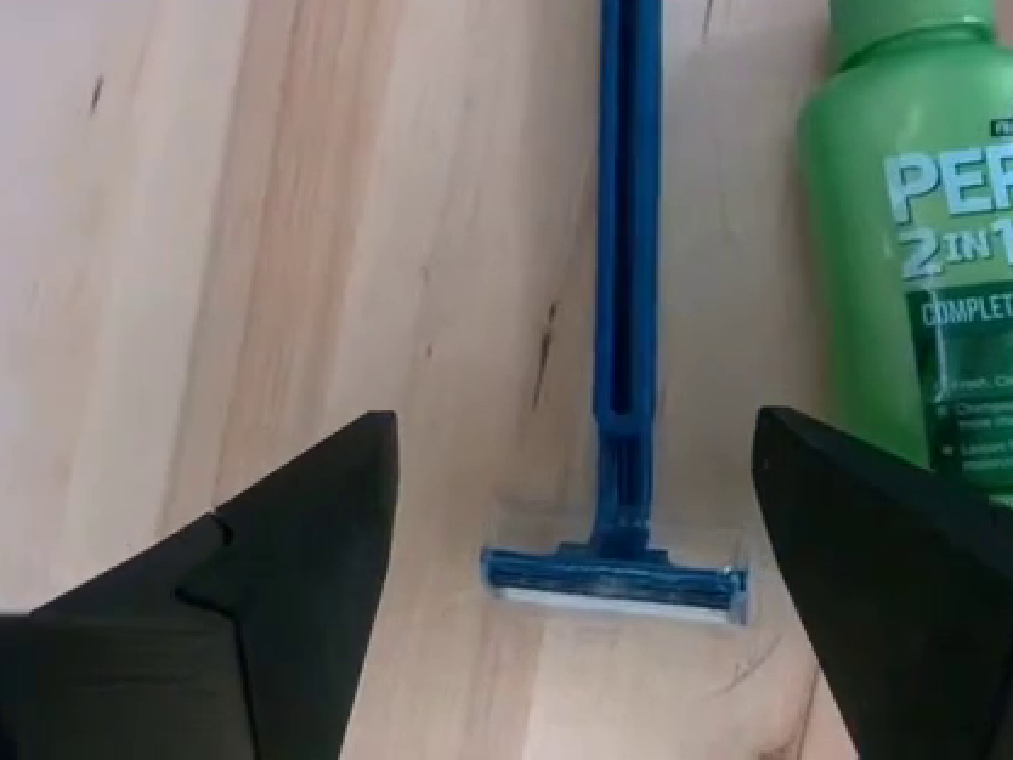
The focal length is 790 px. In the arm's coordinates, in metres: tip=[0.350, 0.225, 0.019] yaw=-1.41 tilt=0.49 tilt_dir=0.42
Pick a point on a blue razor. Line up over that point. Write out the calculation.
Blue razor: at (625, 273)
Spot straight below the gripper: (600, 448)
Gap right in the image ≈ 0.004 m
Gap up in the image ≈ 0.028 m
Image right, in the arm's axes = (cos(yaw), sin(yaw)) = (cos(-1.41), sin(-1.41)) = (0.160, -0.987)
Image up, in the arm's axes = (-sin(yaw), cos(yaw)) = (0.987, 0.160)
Move = gap right × image right + gap up × image up = 0.004 × (0.160, -0.987) + 0.028 × (0.987, 0.160) = (0.028, 0.001) m
Goal = tip + move = (0.350, 0.225) + (0.028, 0.001) = (0.378, 0.226) m
Length of the move = √(0.028² + 0.001²) = 0.028 m
Lined up to begin with (within 0.02 m)? 0.028 ≥ 0.02, so no
